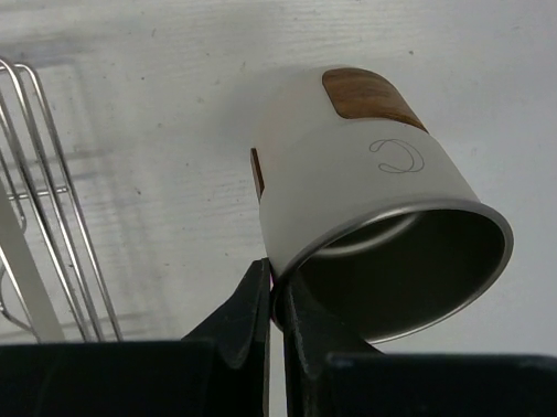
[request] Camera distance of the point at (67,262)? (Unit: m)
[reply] 0.266
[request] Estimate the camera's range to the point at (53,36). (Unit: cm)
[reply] 21.6
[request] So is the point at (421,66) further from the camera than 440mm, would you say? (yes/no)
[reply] No.
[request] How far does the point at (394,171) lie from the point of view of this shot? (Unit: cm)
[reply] 11.4
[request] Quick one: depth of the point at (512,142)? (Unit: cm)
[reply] 25.6
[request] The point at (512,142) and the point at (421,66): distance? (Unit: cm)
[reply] 7.5
